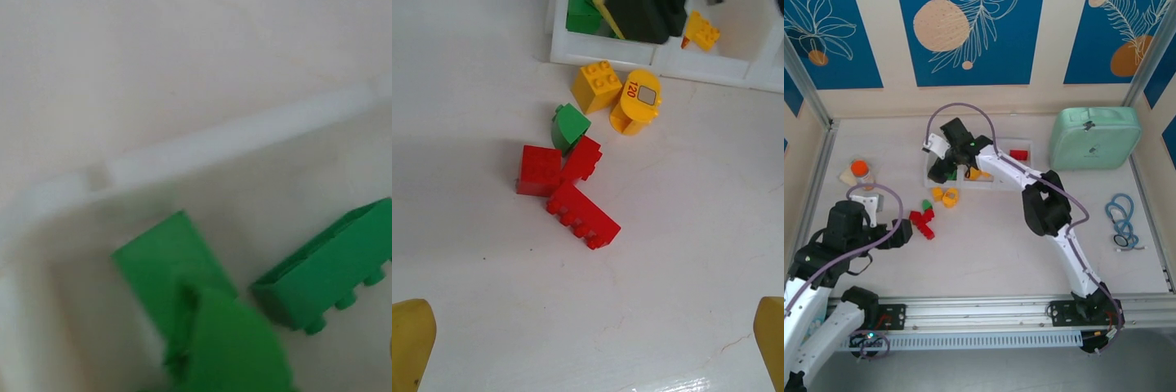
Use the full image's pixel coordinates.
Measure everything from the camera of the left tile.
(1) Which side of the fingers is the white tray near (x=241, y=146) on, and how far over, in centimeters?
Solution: 1.4 centimeters to the right.
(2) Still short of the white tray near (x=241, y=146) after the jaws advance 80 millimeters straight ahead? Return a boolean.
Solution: False
